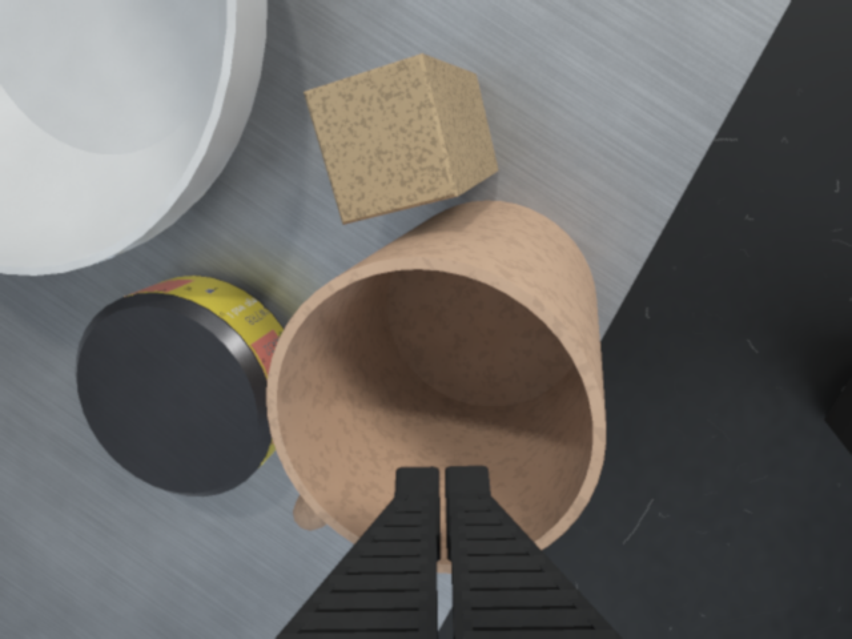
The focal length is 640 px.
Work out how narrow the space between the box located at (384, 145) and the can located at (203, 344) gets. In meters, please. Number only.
0.08
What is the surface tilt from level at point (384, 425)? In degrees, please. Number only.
90
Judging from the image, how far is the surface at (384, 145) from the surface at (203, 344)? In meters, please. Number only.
0.12
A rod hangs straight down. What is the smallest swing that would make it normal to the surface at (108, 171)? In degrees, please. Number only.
32
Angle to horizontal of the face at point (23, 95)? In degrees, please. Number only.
0
